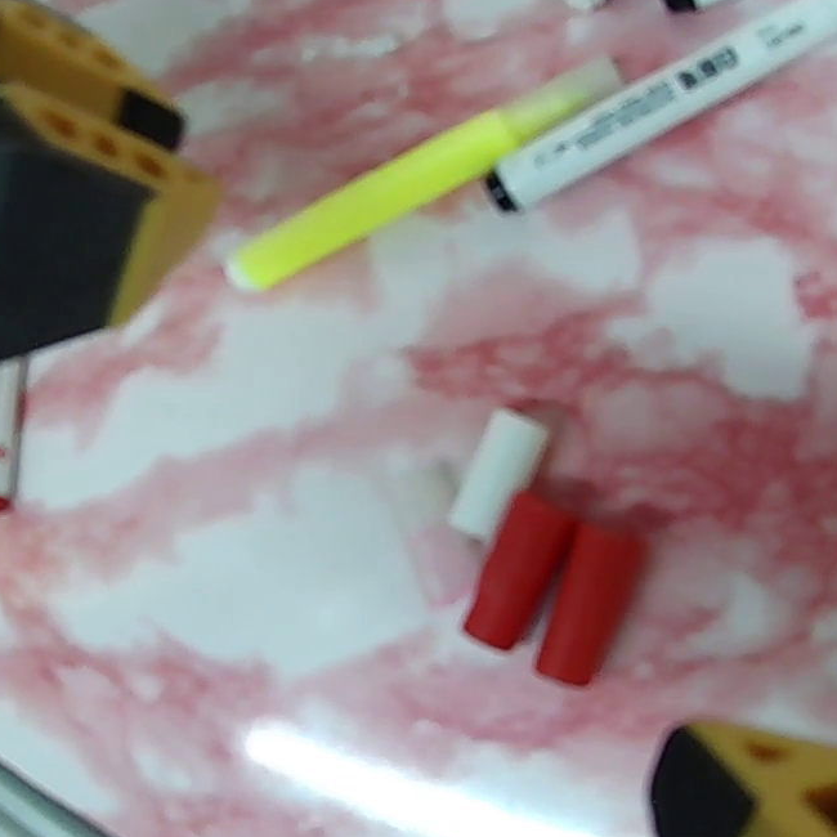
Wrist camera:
Would the gripper's fingertips pass the white cap at [514, 442] on a forward move of 60 millimetres?
Answer: no
On which side of the white cap at [514, 442] do the gripper's jaws appear in the photo, left or right?
Answer: left
